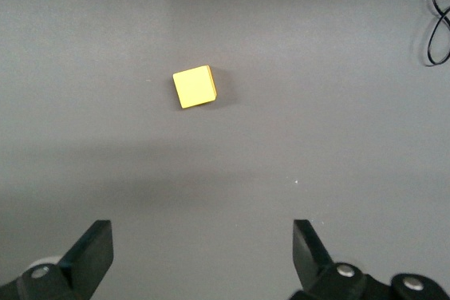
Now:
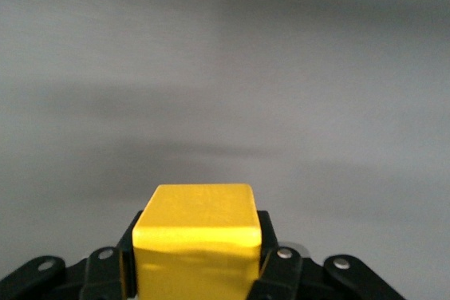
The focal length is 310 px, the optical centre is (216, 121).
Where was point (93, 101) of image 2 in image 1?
[91, 49]
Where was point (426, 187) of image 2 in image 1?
[310, 83]
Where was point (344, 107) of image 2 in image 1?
[247, 34]
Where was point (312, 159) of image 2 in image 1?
[233, 71]
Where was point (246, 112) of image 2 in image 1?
[187, 44]
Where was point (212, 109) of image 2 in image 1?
[165, 45]
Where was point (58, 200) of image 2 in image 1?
[73, 119]
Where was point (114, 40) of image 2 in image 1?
[100, 8]
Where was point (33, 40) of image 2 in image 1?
[51, 14]
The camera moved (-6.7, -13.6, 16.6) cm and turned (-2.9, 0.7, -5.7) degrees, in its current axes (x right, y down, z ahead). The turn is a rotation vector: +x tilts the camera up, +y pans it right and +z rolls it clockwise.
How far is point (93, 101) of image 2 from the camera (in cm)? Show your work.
In image 1: (91, 49)
Lens distortion: small
Corrected for the turn = (91, 49) rotated by (2.9, -0.7, 5.7) degrees = (93, 19)
Disparity in y = 19 - 101 = -82 px
Pixels from centre = 19 - 121 = -102 px
Depth = (focal length * move down - pixels from centre * move ahead) / disparity = (310 * (-13.6) - (-102) * 16.6) / (-82) = (-4216 - (-1693.2)) / (-82) = -2522.8 / (-82) = 30.8 cm
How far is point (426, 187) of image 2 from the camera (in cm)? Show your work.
In image 1: (310, 83)
Lens distortion: small
Corrected for the turn = (310, 83) rotated by (2.9, -0.7, 5.7) degrees = (311, 77)
Disparity in x = 311 - 426 = -115 px
Pixels from centre = 311 - 216 = 95 px
Depth = (focal length * move right - pixels from centre * move ahead) / disparity = (310 * (-6.7) - 95 * 16.6) / (-115) = (-2077 - 1577) / (-115) = -3654 / (-115) = 31.8 cm
